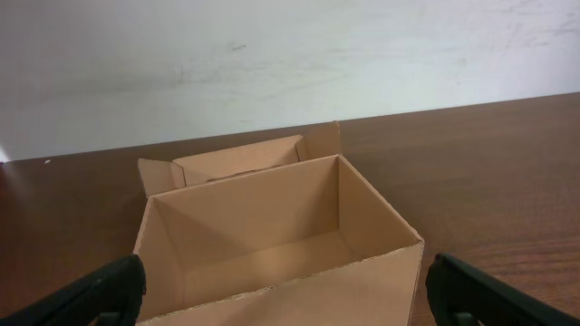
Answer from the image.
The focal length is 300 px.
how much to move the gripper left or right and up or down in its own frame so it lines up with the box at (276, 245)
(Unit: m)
0.016 to the left, 0.159 down

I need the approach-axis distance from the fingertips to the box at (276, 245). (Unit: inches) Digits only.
7.4

